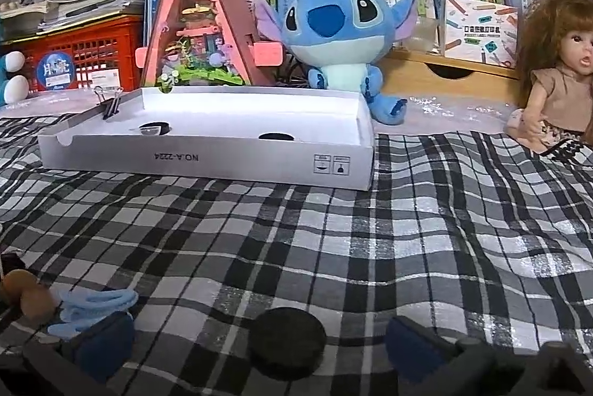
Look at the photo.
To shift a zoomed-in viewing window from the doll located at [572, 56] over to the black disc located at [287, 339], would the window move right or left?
left

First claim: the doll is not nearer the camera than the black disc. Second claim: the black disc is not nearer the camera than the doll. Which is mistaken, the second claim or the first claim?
the second claim

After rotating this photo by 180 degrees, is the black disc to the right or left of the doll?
right

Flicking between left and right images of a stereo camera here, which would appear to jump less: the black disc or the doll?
the doll

